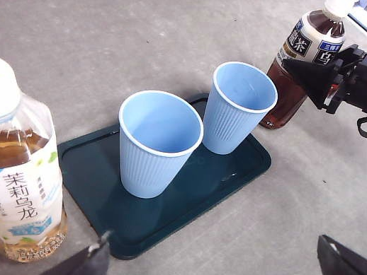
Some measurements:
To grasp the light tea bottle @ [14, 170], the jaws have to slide left.
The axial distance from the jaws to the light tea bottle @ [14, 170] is 8 cm.
